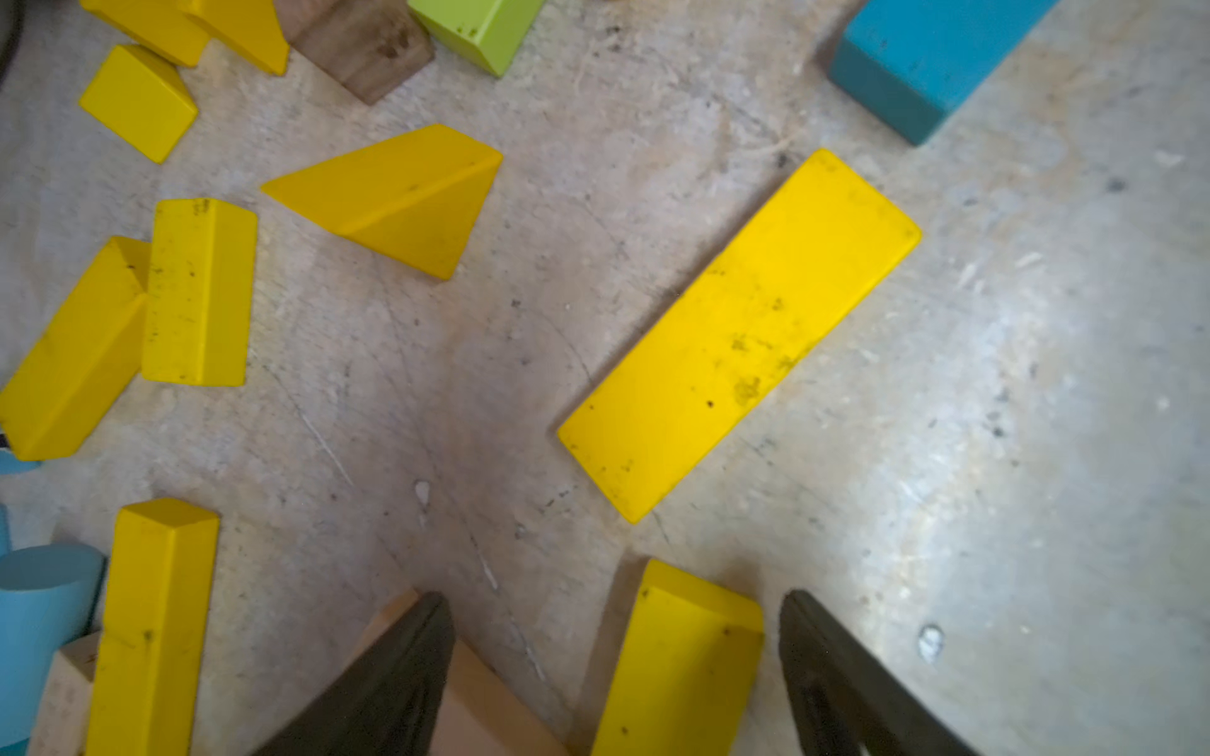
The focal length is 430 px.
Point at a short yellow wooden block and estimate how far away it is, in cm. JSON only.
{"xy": [686, 656], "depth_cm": 9.9}
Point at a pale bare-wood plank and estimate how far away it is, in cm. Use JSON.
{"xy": [471, 695], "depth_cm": 11.7}
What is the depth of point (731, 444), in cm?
11.1
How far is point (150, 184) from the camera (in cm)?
17.3
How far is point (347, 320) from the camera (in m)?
0.145
